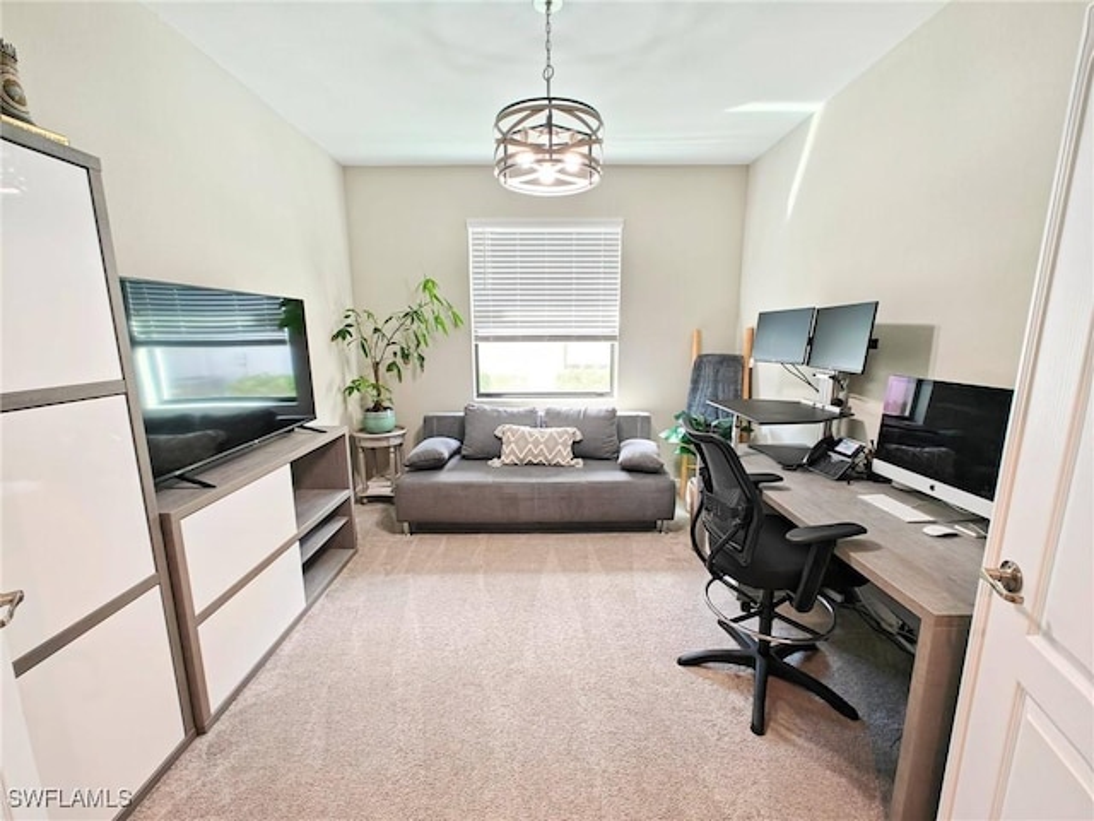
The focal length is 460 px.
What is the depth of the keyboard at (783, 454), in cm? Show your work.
Edge pixels: (749, 447), (811, 448)
Actual size across the view ≈ 33.3 cm
Size in pixels = √((811 − 749)² + (448 − 447)²) = 62 px
Distance = focal length × actual size / size in pixels = 460 × 33.3 / 62 = 247.1 cm
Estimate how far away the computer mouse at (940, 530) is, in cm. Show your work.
Edge pixels: (921, 530), (959, 533)
Actual size across the view ≈ 13.0 cm
Size in pixels = √((959 − 921)² + (533 − 530)²) = 38 px
Distance = focal length × actual size / size in pixels = 460 × 13.0 / 38 = 157.4 cm
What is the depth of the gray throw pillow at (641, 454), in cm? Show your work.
Edge pixels: (617, 461), (662, 461)
Actual size across the view ≈ 32.4 cm
Size in pixels = 662 − 617 = 45 px
Distance = focal length × actual size / size in pixels = 460 × 32.4 / 45 = 331.2 cm
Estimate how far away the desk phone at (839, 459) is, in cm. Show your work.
Edge pixels: (806, 460), (865, 459)
Actual size across the view ≈ 28.1 cm
Size in pixels = √((865 − 806)² + (460 − 459)²) = 59 px
Distance = focal length × actual size / size in pixels = 460 × 28.1 / 59 = 219.1 cm
